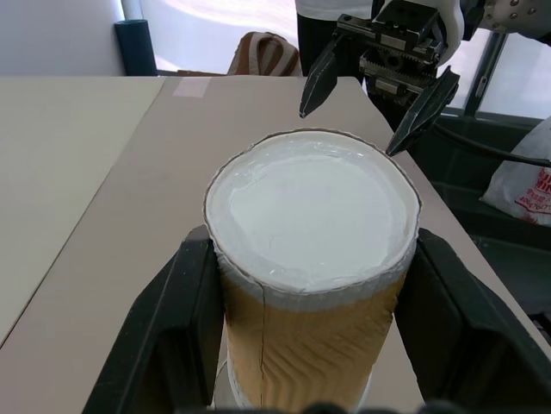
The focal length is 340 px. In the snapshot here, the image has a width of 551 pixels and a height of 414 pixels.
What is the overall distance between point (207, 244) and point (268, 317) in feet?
0.071

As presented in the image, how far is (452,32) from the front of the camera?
0.228m

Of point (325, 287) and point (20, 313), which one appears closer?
point (325, 287)

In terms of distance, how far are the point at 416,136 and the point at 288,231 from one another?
166 millimetres

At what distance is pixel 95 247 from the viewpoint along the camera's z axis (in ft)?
1.013

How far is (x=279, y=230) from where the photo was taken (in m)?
0.077

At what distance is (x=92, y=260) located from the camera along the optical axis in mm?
296

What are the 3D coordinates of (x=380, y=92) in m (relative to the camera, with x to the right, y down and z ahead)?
(0.084, -0.093, 0.272)

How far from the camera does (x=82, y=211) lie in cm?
34.8

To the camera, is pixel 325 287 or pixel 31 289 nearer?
pixel 325 287

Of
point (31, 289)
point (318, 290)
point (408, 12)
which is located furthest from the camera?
point (31, 289)

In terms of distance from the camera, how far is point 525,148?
43.98 inches

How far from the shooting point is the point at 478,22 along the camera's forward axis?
26.7 cm

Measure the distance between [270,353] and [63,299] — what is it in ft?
0.830

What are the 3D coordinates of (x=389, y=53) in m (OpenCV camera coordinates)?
(0.083, -0.113, 0.245)

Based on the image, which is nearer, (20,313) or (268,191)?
(268,191)

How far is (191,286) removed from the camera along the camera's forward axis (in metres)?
0.065

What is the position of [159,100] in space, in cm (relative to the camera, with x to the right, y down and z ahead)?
(-20.4, -19.0, 59.7)

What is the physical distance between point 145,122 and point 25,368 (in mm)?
387

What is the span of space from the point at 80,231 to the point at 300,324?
0.320 m

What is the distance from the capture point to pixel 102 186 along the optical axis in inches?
15.11

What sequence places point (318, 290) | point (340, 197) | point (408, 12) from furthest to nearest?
point (408, 12), point (340, 197), point (318, 290)

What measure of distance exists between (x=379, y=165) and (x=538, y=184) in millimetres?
1297
